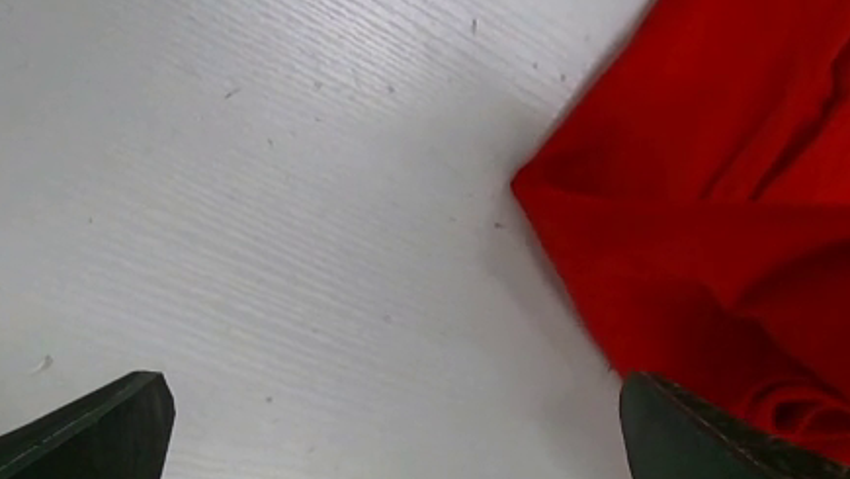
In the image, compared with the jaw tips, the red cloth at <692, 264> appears higher.
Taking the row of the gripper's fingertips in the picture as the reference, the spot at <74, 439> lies below it.
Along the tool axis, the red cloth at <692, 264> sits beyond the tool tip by 94 mm.
